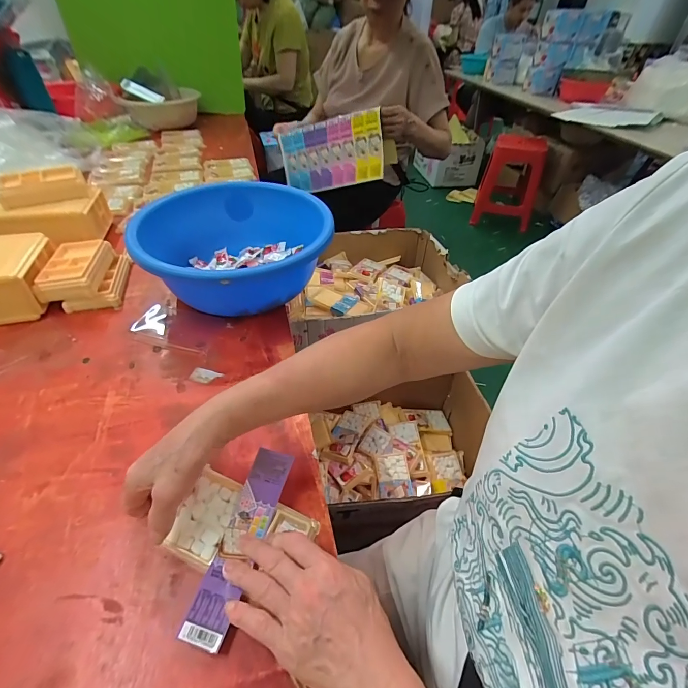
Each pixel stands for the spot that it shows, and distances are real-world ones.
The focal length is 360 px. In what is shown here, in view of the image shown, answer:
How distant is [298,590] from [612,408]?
26.4 centimetres

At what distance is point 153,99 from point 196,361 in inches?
46.96

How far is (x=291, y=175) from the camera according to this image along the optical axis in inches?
44.51

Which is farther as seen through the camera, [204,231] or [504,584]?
[204,231]

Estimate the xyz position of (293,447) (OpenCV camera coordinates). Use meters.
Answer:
(-0.060, 0.124, 0.431)

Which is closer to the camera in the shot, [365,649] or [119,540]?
[365,649]

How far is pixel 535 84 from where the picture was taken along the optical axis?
2.194 metres

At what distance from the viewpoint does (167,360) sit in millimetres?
524

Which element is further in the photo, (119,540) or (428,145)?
(428,145)

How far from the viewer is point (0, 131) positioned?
78.3 centimetres

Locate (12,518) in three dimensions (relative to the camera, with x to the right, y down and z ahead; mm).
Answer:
(-333, 175, 362)

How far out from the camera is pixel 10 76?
1053mm

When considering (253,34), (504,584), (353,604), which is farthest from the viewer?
(253,34)

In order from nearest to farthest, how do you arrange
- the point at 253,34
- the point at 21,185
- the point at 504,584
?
the point at 504,584, the point at 21,185, the point at 253,34

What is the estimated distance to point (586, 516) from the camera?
19.9 centimetres

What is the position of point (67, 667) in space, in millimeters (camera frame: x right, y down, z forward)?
(-219, 256, 285)

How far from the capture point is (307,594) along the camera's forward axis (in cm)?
28.4

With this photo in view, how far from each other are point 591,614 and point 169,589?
0.326 meters

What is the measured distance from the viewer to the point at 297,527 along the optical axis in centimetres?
35.8

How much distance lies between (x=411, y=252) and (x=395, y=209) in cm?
37.2

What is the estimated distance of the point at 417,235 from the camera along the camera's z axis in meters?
1.088

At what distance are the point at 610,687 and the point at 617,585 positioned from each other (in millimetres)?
45

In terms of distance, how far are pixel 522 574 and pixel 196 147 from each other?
1.371m
